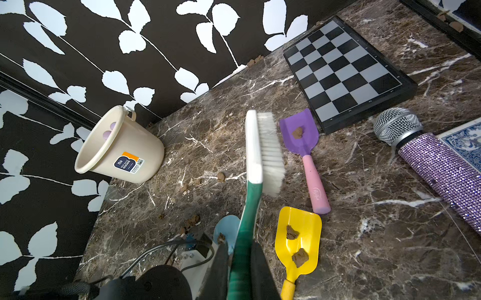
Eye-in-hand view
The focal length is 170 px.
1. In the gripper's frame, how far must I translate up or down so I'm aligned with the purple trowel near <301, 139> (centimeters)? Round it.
Move the gripper 4 cm down.
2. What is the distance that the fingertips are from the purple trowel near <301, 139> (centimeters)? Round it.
That's about 29 cm.
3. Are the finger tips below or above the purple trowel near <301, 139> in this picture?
In the picture, the finger tips are below the purple trowel near <301, 139>.
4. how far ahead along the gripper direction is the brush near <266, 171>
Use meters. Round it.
Still 0.04 m.
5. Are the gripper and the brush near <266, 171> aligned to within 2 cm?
No.
